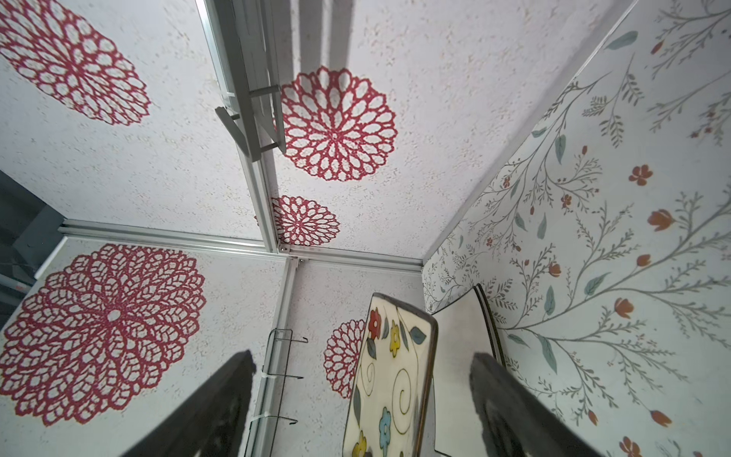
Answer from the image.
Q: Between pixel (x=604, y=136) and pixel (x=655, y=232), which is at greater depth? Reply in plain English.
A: Pixel (x=604, y=136).
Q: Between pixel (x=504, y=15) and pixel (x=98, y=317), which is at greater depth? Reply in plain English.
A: Pixel (x=98, y=317).
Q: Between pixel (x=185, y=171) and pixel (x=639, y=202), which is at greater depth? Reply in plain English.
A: Pixel (x=185, y=171).
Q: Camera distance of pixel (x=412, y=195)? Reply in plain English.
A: The camera is 54.7cm from pixel (x=412, y=195).
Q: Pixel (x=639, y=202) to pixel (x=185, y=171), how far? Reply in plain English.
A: Looks like 66.0cm.
